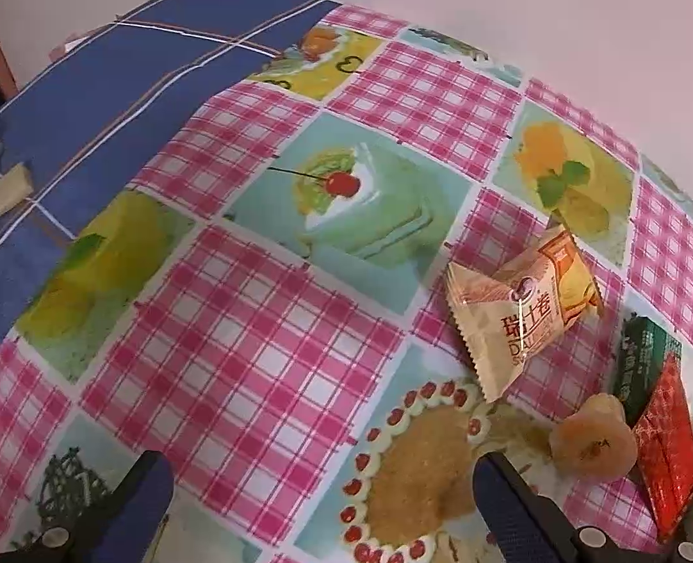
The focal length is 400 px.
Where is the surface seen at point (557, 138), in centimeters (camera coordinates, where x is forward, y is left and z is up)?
(27.9, -17.4, 12.5)

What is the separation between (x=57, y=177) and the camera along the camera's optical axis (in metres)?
0.23

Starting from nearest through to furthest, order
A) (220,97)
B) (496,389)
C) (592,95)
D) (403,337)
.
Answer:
1. (496,389)
2. (403,337)
3. (220,97)
4. (592,95)

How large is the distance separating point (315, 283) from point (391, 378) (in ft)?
0.20

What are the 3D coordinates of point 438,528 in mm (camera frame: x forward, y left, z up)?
(155, -46, -113)

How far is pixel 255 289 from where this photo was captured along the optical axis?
0.649 ft

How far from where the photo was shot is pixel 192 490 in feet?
0.49

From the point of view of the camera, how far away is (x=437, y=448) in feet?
0.57

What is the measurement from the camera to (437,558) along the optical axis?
148 mm

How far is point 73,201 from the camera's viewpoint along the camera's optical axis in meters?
0.22

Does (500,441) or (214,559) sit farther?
(500,441)

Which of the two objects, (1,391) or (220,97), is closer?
(1,391)

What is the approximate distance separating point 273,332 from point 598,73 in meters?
0.36

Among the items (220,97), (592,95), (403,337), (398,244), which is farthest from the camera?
(592,95)

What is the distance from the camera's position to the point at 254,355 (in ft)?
0.60

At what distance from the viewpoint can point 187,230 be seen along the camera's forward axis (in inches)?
8.34

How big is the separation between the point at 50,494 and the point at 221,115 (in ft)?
0.86

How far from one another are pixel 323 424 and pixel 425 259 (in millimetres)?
107

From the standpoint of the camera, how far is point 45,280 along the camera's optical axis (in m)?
0.19

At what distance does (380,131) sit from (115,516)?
0.26m

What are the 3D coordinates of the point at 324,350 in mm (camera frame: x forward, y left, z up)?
(189, 11, -34)

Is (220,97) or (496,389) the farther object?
(220,97)

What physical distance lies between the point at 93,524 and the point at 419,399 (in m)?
0.15
